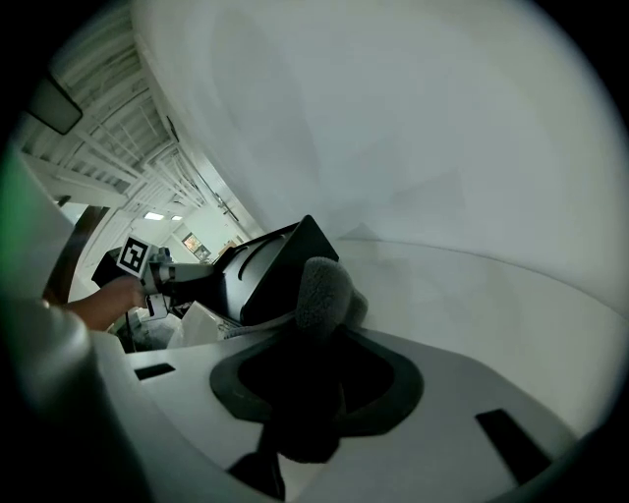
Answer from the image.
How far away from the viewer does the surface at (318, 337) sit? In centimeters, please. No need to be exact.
9 cm

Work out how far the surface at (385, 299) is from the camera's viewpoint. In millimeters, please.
158 mm

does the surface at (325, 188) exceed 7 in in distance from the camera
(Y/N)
Y

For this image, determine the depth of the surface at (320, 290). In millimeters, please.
100 mm

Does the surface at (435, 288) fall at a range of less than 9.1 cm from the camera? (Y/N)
N

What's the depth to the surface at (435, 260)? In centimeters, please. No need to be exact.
15 cm

